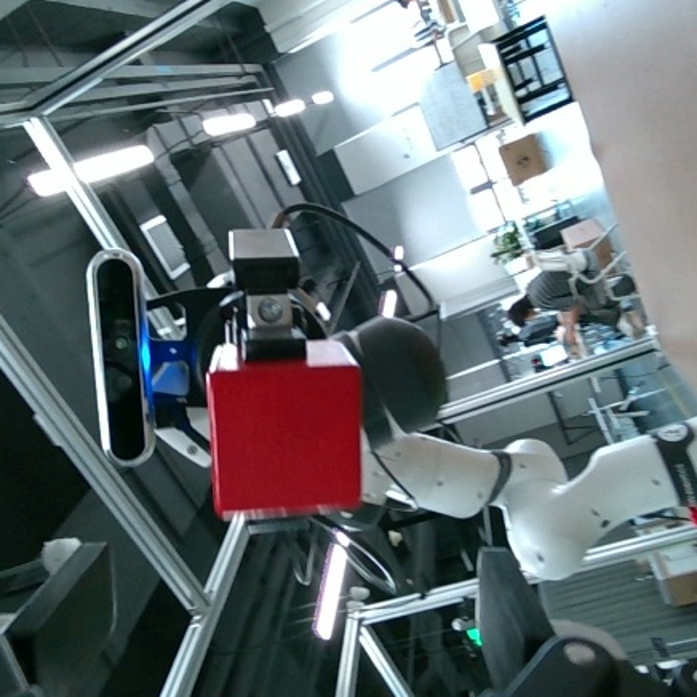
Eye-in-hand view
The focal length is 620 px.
Question: Am I right that the red block is wider than 10 cm?
Answer: no

Question: distance camera the red block
Reply in plain English.
Answer: The camera is separated from the red block by 19.7 cm.

